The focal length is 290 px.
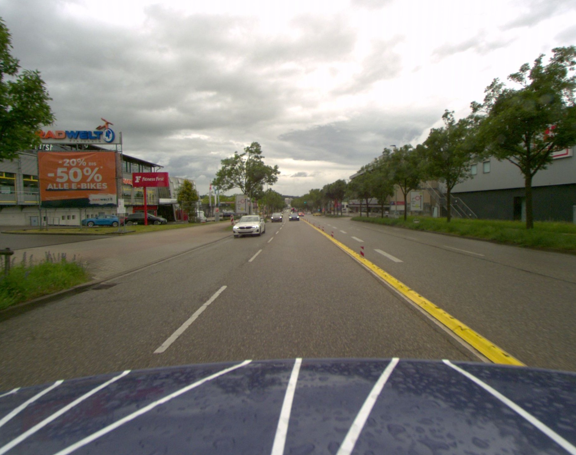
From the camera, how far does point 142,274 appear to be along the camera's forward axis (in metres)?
8.70

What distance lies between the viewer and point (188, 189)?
36.9 metres

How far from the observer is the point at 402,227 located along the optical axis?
28114mm

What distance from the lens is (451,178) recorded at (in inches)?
856

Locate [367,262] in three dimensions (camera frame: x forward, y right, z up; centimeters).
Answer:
(905, 254, -111)

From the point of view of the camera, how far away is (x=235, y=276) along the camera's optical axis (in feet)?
25.8

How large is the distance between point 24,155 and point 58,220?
3570cm

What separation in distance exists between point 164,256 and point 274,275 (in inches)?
242

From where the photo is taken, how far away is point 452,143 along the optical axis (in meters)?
19.3

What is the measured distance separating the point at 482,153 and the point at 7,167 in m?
18.1

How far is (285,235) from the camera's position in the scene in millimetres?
20086

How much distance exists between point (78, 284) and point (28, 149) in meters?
3.21

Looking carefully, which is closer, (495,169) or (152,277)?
(152,277)

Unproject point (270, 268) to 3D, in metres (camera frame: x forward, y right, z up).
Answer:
(8.80, -0.51, -1.24)

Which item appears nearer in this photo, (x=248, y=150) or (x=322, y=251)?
(x=322, y=251)

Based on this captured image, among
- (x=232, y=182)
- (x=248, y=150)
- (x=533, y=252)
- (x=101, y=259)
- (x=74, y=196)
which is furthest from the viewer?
(x=232, y=182)

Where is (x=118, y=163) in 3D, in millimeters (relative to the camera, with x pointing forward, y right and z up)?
(20349, -11807, 4519)

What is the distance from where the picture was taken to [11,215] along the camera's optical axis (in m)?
29.1

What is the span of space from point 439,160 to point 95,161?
24525 millimetres

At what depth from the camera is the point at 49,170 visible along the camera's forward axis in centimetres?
1986

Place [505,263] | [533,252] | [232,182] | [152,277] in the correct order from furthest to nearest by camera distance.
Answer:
[232,182]
[533,252]
[505,263]
[152,277]

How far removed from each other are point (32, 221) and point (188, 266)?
32078 millimetres

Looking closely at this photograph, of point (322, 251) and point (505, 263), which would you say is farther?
point (322, 251)
